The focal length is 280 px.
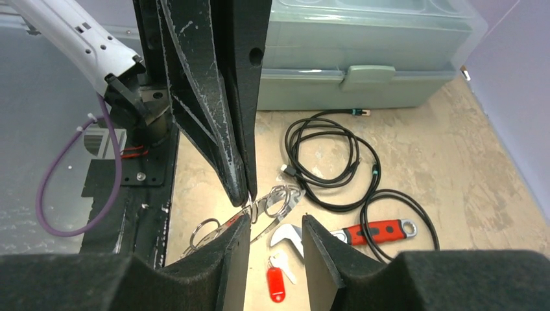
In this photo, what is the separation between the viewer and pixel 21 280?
3.2 cm

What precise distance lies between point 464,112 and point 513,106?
0.335ft

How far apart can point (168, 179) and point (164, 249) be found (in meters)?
0.114

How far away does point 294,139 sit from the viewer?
0.547 meters

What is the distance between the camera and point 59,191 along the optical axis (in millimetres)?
419

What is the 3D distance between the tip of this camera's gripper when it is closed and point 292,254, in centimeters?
31.1

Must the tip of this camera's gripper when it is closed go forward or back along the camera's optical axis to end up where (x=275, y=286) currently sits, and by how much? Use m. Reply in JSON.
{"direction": "forward", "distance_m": 0.254}

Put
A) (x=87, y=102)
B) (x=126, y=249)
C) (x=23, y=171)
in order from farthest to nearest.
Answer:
(x=87, y=102), (x=23, y=171), (x=126, y=249)

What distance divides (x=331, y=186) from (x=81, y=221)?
1.278 ft

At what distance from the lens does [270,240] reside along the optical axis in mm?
441

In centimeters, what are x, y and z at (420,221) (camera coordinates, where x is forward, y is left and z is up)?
(50.3, -25.2, -11.1)

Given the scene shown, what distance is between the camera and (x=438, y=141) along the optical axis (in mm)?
613

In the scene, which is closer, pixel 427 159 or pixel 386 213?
pixel 386 213

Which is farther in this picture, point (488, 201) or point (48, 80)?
point (488, 201)

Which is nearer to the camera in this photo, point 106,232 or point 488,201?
point 106,232

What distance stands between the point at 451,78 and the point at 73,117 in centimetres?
71.0

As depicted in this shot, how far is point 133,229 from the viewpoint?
41.2 centimetres

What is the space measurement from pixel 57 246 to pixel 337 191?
431mm

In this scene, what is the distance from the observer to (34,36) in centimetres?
56.1

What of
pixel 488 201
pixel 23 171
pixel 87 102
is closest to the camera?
pixel 23 171

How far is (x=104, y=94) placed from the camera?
37.7 cm

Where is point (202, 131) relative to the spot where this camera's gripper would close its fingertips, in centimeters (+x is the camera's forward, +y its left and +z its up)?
(2.7, 4.7, 4.3)

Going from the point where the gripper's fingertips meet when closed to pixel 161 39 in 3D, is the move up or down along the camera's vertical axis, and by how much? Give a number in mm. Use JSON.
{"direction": "up", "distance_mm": 90}

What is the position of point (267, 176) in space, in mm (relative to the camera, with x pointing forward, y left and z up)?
(498, 22, -30)

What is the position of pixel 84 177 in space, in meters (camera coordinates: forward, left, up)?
(0.437, 0.306, -0.028)

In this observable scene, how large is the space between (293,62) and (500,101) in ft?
1.845

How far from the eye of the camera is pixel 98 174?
441mm
